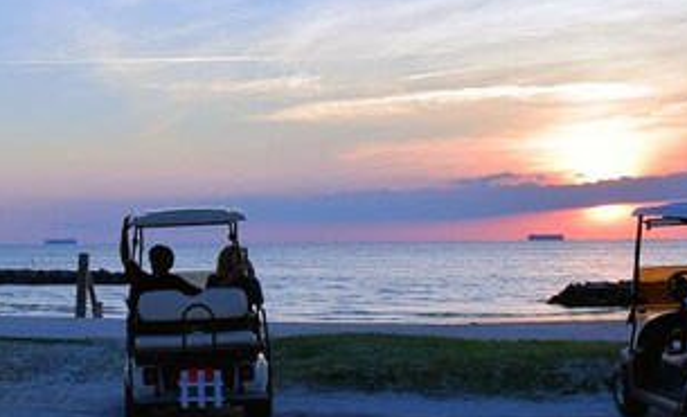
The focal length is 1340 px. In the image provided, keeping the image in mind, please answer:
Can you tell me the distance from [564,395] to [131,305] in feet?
16.8

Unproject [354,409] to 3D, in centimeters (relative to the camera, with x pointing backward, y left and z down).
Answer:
(-1410, -12, 211)

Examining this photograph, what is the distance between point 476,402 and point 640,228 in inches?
108

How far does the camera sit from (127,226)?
555 inches

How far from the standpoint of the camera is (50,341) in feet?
62.1

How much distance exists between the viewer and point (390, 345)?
17461mm

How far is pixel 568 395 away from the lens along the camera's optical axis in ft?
49.5

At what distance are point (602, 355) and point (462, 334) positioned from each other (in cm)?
707

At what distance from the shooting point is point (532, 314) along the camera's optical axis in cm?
4700

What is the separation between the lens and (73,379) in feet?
54.1

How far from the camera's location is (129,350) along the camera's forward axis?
42.0ft

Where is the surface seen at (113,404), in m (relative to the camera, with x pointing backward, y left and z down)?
(-14.38, 2.50, 2.14)

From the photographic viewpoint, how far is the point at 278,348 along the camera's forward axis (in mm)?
18049

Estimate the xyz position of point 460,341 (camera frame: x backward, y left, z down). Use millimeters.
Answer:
(-18563, -1598, 1830)

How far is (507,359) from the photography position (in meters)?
16.1

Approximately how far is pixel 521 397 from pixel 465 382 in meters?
0.77

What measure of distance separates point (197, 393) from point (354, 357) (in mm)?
4596

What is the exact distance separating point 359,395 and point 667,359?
402 cm
